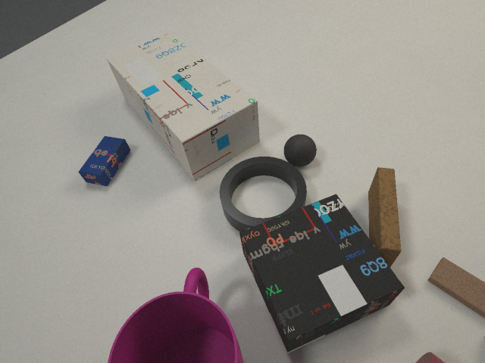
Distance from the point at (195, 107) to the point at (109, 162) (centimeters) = 13.1
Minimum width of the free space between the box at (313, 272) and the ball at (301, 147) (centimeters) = 7.0
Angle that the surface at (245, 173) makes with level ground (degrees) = 90
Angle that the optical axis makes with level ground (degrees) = 52
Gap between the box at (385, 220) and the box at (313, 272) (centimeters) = 0.5
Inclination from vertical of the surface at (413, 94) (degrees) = 90
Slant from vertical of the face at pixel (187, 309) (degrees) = 1
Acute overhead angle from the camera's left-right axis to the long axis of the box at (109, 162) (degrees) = 74
